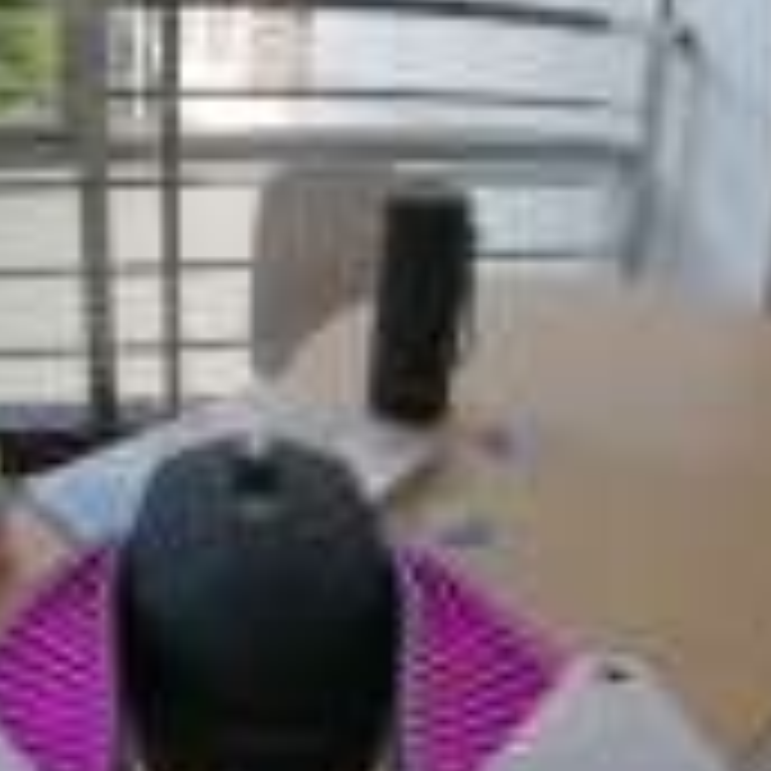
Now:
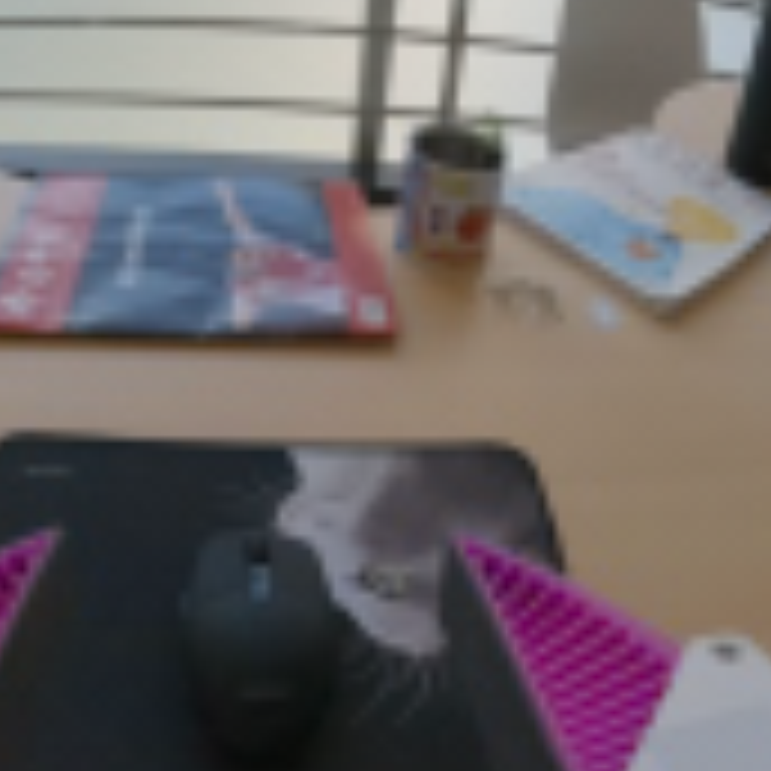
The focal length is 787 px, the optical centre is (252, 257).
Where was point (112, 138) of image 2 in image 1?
out of view
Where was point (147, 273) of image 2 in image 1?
out of view
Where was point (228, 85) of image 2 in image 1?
out of view
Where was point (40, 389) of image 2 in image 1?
out of view
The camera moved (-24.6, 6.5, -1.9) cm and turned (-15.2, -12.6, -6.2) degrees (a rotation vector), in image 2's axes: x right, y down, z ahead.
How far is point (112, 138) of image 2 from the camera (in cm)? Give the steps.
Same point in image 1: out of view, so can't triangulate
Depth ≈ 206.5 cm
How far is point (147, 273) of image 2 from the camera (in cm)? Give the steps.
Same point in image 1: out of view, so can't triangulate
Depth ≈ 54.8 cm
